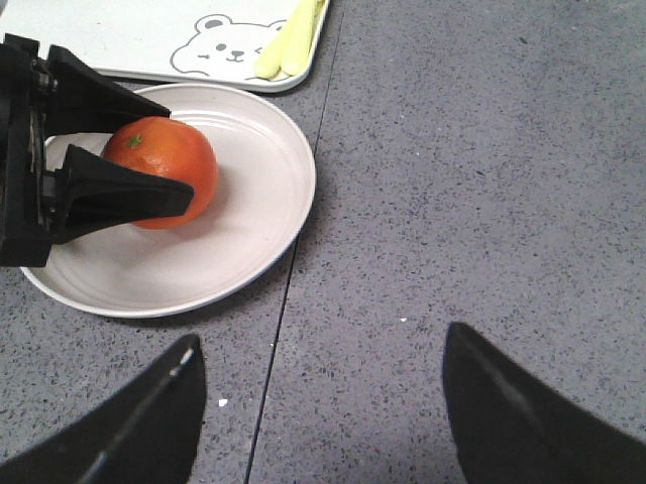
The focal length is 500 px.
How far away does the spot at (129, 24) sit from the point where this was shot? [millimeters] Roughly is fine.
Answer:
481
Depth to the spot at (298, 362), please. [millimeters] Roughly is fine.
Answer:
280
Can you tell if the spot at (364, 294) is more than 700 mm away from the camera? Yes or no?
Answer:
No.
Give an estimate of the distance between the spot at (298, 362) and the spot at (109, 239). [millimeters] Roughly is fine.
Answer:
156
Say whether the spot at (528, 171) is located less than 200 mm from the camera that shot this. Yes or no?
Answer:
No.
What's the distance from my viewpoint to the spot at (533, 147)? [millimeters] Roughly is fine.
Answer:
377
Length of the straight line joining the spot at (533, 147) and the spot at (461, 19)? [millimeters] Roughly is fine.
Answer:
177
